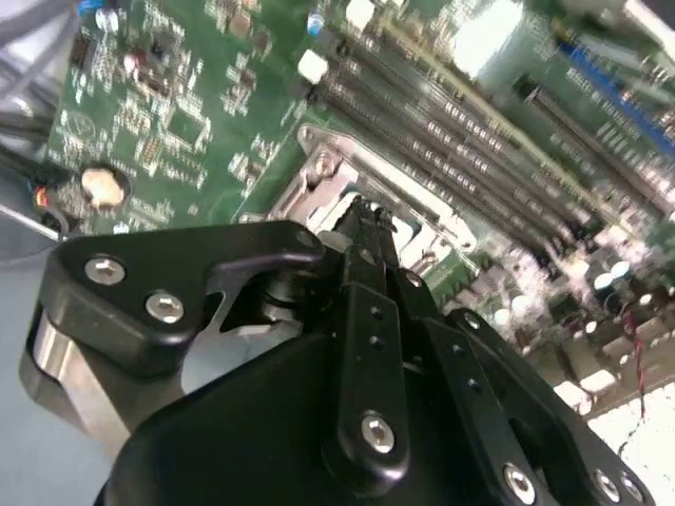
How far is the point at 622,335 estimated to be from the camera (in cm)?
21.9

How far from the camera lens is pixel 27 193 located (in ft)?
0.712

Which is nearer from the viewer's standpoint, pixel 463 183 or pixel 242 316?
pixel 242 316

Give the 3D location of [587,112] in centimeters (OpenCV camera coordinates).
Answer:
(10.2, -5.6, 16.7)

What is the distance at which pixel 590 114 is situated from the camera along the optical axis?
167 mm

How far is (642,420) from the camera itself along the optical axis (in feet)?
0.681

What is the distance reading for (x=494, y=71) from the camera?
160 millimetres

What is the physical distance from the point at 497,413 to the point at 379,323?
0.028m

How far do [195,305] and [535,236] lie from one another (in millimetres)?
177

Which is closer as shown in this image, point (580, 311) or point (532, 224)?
point (532, 224)

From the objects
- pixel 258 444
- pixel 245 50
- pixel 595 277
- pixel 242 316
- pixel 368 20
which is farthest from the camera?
pixel 595 277

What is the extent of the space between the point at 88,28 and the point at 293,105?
0.084 metres

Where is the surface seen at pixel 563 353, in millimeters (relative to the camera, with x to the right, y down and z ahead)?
(132, 59, 239)

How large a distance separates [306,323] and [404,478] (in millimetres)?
52

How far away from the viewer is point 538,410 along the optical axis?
9.2cm

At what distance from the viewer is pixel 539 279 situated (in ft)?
0.718

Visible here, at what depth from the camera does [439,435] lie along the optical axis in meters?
0.076

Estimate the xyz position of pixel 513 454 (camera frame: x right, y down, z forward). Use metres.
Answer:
(0.030, 0.034, 0.069)

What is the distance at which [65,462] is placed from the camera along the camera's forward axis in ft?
0.508

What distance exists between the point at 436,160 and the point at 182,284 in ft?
0.444

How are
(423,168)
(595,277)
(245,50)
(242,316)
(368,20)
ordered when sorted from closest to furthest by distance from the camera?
(242,316) → (368,20) → (245,50) → (423,168) → (595,277)

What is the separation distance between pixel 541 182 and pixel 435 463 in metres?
0.152

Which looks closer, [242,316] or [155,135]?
[242,316]
